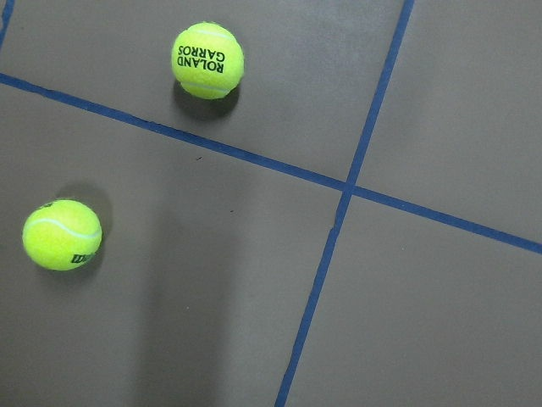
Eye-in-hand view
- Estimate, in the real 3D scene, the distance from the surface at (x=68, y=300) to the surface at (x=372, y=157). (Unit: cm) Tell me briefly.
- Going straight from the surface at (x=68, y=300) to the surface at (x=372, y=157) covers 35.5 centimeters.
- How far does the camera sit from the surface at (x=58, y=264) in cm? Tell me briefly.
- The camera sees the surface at (x=58, y=264) at a depth of 36.0 centimeters.
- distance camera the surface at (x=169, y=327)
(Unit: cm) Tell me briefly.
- Relative to the camera, the surface at (x=169, y=327) sits at a depth of 41.3 centimeters.
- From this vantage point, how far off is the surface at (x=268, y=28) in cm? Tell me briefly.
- The surface at (x=268, y=28) lies at roughly 41.0 centimeters from the camera.
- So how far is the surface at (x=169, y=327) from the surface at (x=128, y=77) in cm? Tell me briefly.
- The distance of the surface at (x=169, y=327) from the surface at (x=128, y=77) is about 26.7 centimeters.
